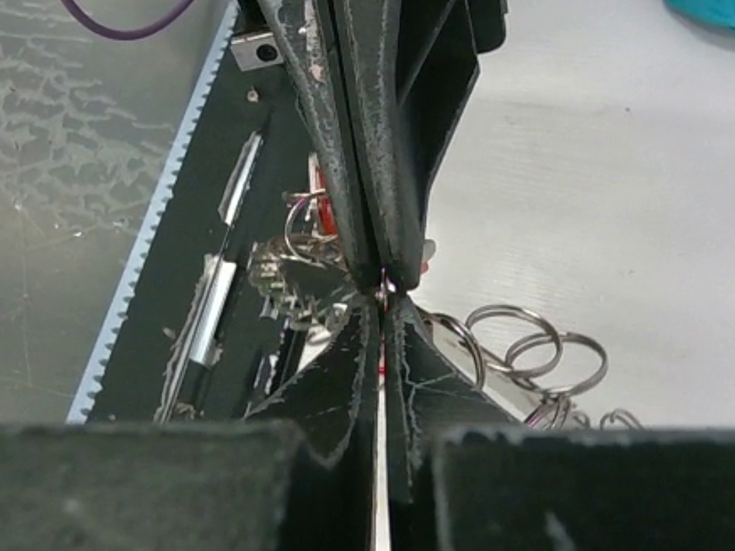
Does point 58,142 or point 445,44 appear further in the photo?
point 58,142

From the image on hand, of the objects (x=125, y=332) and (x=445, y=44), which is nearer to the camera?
(x=445, y=44)

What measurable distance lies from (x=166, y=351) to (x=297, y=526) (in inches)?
16.69

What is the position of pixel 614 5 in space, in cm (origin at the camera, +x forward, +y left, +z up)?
(46.3, -18.2, 19.8)

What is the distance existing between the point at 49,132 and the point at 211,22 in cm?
15.3

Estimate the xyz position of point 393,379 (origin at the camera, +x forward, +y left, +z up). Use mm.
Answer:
(96, -4, -15)

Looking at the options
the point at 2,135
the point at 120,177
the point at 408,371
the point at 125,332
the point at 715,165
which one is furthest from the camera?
the point at 2,135

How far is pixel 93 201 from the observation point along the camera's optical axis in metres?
0.49

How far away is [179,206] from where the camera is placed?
47.2 cm

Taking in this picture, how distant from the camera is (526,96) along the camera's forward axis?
454 mm

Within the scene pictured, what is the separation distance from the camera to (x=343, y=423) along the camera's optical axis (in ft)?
0.26

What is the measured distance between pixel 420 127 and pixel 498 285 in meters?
0.27

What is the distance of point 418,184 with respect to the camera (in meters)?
0.14

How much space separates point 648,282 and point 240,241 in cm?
26.8

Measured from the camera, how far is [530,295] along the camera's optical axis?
1.348 ft

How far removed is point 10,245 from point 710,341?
0.48 m

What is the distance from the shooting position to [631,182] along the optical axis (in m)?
0.42

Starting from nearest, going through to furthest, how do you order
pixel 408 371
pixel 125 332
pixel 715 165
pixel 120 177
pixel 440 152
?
pixel 408 371 → pixel 440 152 → pixel 715 165 → pixel 125 332 → pixel 120 177

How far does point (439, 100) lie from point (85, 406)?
14.38 inches

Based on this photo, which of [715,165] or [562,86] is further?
[562,86]

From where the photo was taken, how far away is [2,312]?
47.1cm

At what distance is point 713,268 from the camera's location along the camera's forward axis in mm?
395

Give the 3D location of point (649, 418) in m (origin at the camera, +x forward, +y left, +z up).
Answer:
(0.377, -0.163, -0.082)
